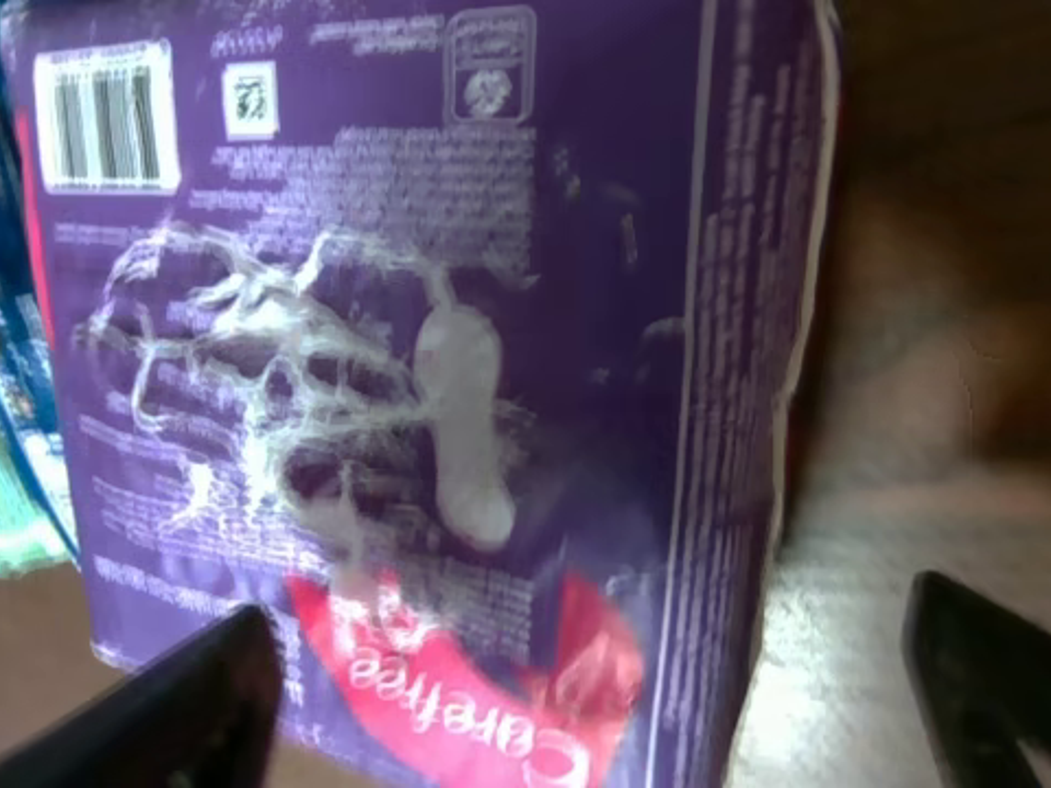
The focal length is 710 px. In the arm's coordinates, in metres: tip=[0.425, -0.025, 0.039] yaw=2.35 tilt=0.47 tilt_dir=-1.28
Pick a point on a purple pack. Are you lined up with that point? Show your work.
Purple pack: pixel (428, 222)
Where the gripper would land: (572, 651)
Gap right in the image ≈ -0.014 m
Gap up in the image ≈ 0.056 m
Image right, in the arm's axes = (cos(yaw), sin(yaw)) = (cos(2.35), sin(2.35)) = (-0.703, 0.711)
Image up, in the arm's axes = (-sin(yaw), cos(yaw)) = (-0.711, -0.703)
Move = gap right × image right + gap up × image up = -0.014 × (-0.703, 0.711) + 0.056 × (-0.711, -0.703) = (-0.030, -0.049) m
Target = tip + move = (0.425, -0.025) + (-0.030, -0.049) = (0.395, -0.074) m
Distance to move = √((-0.030)² + (-0.049)²) = 0.057 m
Lined up (within 0.02 m)? 0.057 ≥ 0.02, so no
